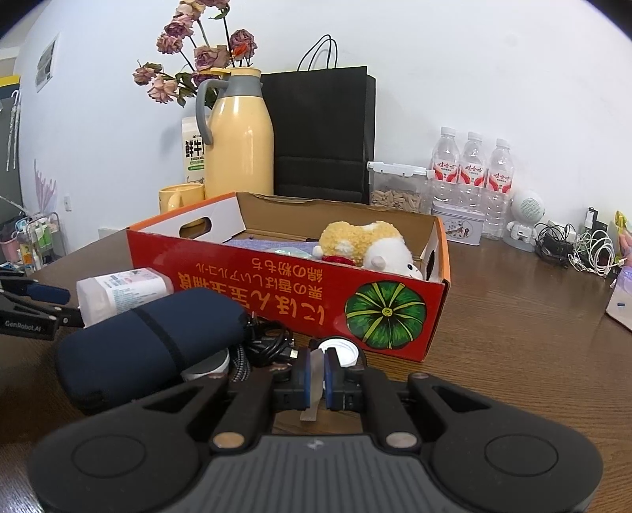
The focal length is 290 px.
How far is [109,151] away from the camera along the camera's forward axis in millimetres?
911

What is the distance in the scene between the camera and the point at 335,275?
20.8 cm

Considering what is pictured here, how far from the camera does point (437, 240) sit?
30.2cm

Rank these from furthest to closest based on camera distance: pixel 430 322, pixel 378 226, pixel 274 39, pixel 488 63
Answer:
pixel 274 39, pixel 488 63, pixel 378 226, pixel 430 322

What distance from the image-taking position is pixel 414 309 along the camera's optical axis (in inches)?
7.81

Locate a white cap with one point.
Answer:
(339, 351)

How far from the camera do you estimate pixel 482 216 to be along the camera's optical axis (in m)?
0.48

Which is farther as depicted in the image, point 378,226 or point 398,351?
point 378,226

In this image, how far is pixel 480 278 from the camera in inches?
14.63

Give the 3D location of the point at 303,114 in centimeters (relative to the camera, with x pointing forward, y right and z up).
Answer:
(54.3, -2.7, 35.9)

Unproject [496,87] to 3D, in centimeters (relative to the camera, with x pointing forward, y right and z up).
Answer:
(45.3, 40.4, 44.4)

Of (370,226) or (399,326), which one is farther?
(370,226)

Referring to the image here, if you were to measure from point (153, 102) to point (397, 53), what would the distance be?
2.622 ft

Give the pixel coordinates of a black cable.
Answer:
[272,347]

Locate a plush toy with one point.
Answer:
(367, 244)

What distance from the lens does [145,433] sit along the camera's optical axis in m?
0.05

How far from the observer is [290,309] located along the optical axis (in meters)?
0.24

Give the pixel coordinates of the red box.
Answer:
(276, 284)

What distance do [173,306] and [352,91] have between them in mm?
517

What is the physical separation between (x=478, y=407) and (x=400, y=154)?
0.66 m

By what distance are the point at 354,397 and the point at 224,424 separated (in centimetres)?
4.3

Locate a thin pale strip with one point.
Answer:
(314, 388)
